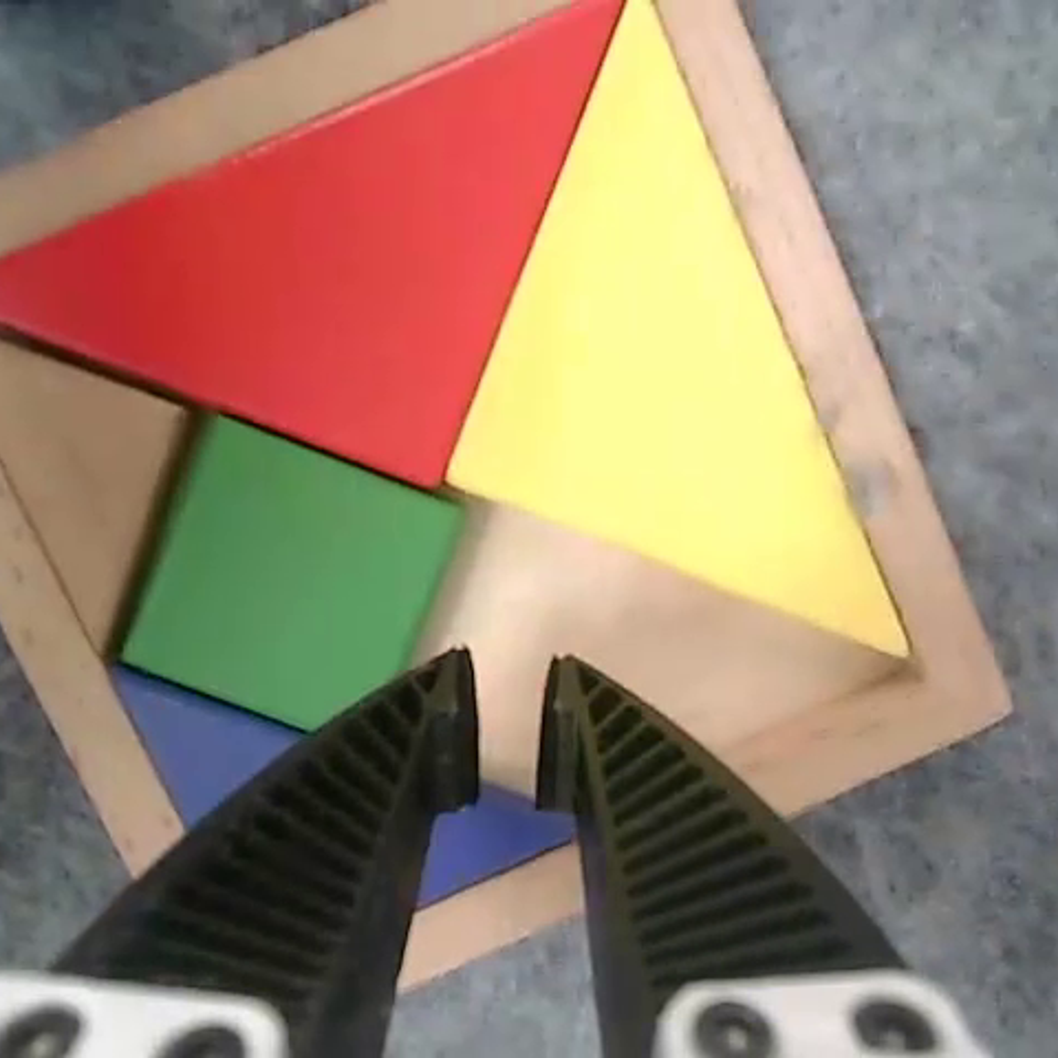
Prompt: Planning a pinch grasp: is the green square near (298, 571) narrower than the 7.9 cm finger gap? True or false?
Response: true

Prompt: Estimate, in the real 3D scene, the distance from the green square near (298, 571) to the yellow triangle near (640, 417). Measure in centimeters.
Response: ~5.0 cm

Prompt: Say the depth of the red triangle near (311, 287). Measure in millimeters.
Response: The depth is 128 mm.

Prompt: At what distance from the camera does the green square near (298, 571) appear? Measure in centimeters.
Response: It's about 13.2 cm away.

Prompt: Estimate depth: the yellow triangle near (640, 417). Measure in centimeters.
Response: It's 13.3 cm away.

